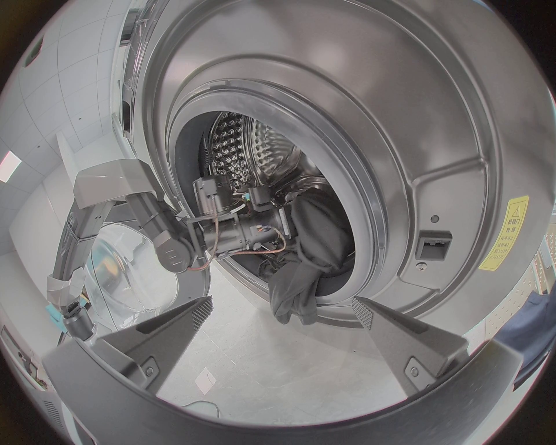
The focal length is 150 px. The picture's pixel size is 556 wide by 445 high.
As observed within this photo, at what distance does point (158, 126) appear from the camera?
15.5 cm

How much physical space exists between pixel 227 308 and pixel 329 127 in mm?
804

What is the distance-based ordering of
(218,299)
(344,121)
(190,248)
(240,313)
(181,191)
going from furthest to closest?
(218,299) → (240,313) → (181,191) → (190,248) → (344,121)

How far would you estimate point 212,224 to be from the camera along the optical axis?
0.635ft

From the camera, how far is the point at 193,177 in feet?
0.79

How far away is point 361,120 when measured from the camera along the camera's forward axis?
59 mm

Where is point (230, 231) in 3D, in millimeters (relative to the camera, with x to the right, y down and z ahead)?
(-63, 13, 194)

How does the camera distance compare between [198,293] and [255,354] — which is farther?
[255,354]

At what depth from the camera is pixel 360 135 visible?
2.53 inches

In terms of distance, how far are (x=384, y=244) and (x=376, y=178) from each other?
0.05 metres

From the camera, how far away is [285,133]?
0.264ft

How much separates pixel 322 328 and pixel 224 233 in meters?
0.28

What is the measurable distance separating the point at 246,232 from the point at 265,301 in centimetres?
27.4

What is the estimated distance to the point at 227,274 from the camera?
17.00 inches

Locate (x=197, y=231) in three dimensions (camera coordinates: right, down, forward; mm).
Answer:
(-112, 14, 193)

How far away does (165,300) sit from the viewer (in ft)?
1.04

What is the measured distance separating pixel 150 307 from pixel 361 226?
512 mm

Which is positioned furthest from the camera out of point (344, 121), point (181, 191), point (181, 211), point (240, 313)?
point (240, 313)

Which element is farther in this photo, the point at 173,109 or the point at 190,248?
the point at 190,248

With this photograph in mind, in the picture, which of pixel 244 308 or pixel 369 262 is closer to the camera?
pixel 369 262

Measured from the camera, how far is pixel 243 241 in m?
0.20

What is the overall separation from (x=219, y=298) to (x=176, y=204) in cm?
62.5

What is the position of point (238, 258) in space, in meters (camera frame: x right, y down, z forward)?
(-0.088, 0.082, 0.322)
